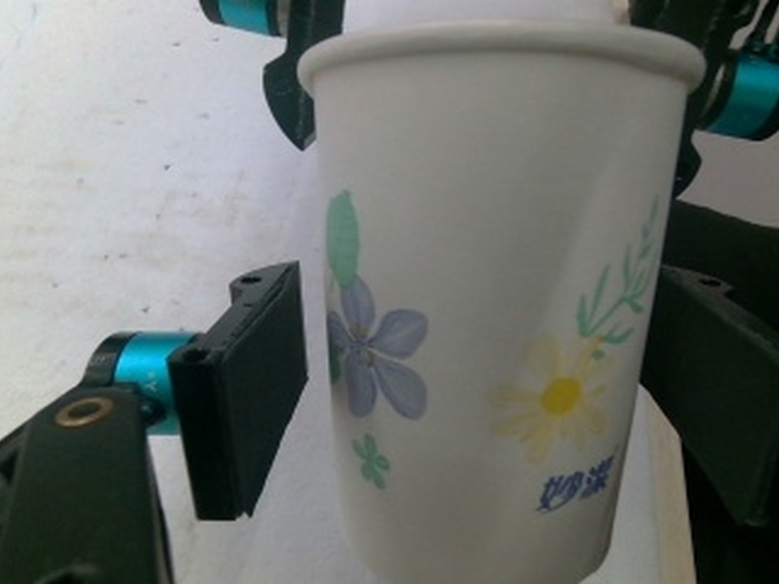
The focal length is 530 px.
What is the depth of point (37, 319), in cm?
19.1
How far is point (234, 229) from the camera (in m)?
0.212
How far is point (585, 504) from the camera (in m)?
0.081
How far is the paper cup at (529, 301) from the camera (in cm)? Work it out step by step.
Real span ≈ 4.6 cm
Opposite edges: (327, 301), (651, 301)
Span in the image = 651 − 327 = 324 px
Distance = focal length × real span / span in the image = 530 × 4.6 / 324 = 7.5 cm
